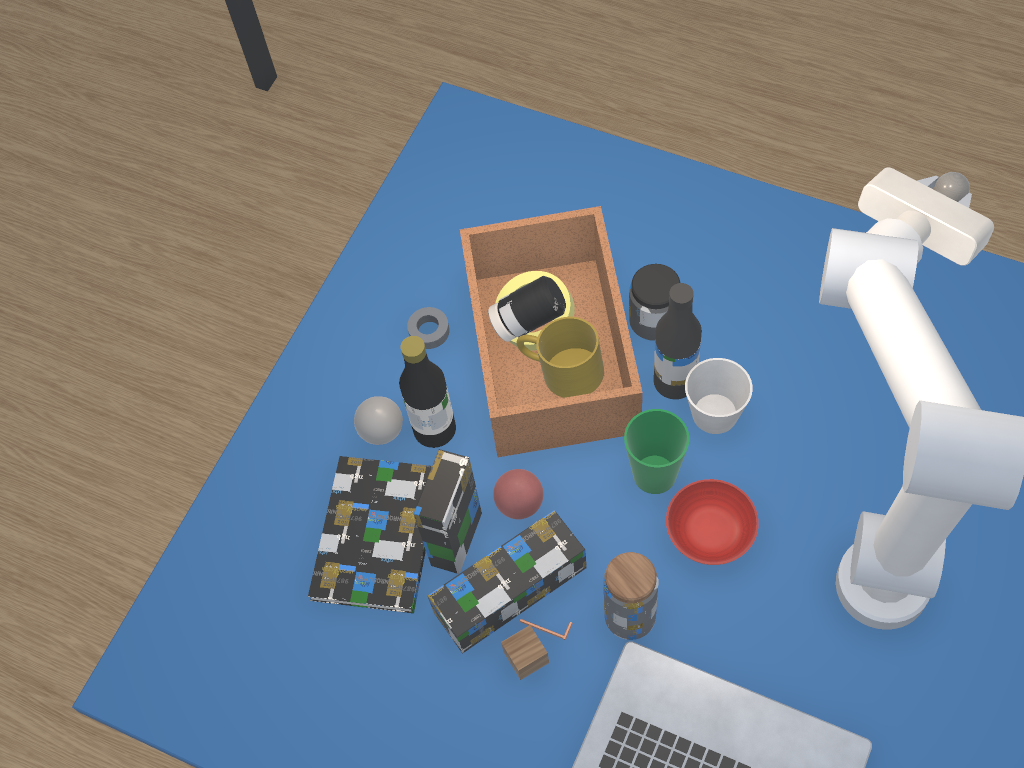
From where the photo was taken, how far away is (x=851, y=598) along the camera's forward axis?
172.5 cm

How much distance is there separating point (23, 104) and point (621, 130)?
4.411 feet

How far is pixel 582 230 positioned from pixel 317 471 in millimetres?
502

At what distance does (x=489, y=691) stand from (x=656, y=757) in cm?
22.4

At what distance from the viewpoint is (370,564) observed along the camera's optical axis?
5.939ft

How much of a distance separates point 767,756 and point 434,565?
0.485 metres

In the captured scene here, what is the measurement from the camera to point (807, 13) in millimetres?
3067

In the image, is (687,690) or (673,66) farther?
(673,66)

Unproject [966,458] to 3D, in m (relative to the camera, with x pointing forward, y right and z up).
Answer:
(1.265, 0.417, -0.068)

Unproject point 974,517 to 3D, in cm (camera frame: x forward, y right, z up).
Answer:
(180.1, 60.4, -17.4)

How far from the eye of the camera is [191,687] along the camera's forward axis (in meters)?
1.766

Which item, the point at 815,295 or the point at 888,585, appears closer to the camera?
the point at 888,585

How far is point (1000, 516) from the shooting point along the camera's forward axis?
5.901ft

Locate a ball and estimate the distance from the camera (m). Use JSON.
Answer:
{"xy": [953, 186], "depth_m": 1.695}

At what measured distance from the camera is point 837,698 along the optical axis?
170.2cm

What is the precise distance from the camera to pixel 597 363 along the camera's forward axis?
1848 mm

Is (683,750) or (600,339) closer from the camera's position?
(683,750)

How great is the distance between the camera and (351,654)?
177.2cm
